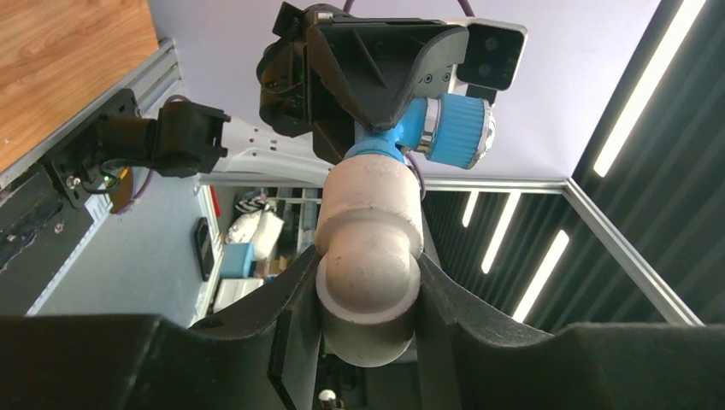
For my lab report, what is the width of the white fitting @ (368, 239)? 29 millimetres.
Length of the white fitting @ (368, 239) (longest side)? 68 millimetres.
How far off is the white fitting @ (368, 239) from whoever took this picture? 109 millimetres.
